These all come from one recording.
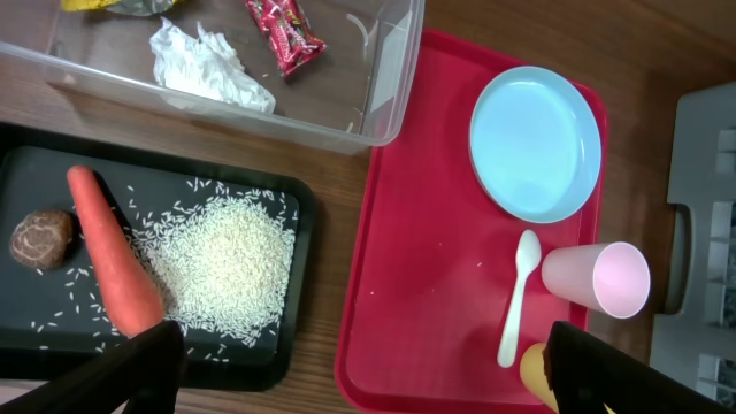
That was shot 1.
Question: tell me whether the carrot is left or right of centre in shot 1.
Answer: left

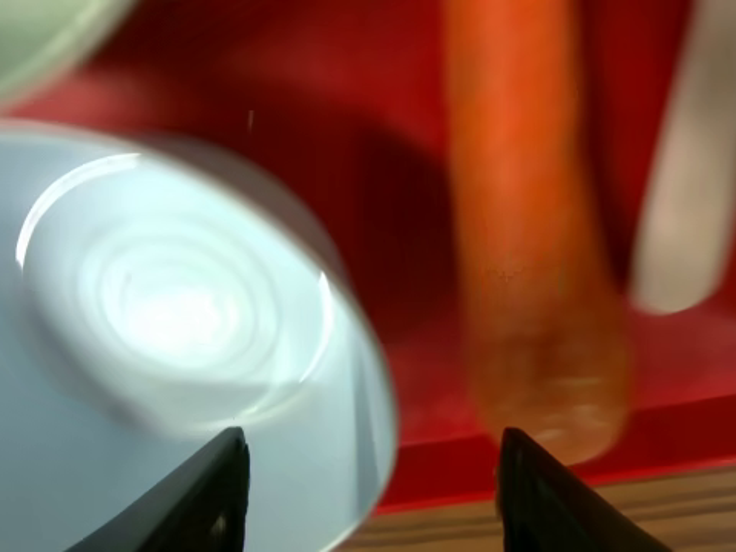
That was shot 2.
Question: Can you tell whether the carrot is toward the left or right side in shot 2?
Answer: right

